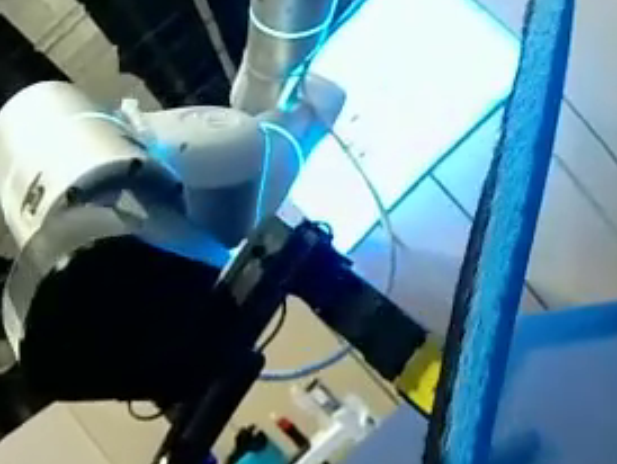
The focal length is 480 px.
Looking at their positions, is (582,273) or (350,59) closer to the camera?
(350,59)

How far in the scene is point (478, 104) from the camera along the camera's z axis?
1.491m

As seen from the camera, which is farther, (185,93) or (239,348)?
(185,93)

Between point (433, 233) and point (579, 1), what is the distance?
158.7cm

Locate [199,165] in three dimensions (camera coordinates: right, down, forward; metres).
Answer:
(-0.078, -0.050, 0.334)

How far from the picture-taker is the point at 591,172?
1997mm

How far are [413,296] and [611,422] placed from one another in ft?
5.947

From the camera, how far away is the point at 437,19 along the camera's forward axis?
1.466 m

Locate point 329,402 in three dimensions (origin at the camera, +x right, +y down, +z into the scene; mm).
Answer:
(80, 716, 1929)

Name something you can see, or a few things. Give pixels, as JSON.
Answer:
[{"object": "insole", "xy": [487, 305]}]

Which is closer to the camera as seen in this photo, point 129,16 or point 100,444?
point 100,444

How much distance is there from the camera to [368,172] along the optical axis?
1.754 metres

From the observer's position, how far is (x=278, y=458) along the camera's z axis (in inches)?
71.69

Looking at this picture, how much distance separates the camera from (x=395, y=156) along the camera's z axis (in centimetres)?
168.8

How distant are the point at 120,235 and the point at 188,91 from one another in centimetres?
503.7

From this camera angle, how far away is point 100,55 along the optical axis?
4.185m

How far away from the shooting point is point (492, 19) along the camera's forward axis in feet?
4.522

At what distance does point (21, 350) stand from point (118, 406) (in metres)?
2.678
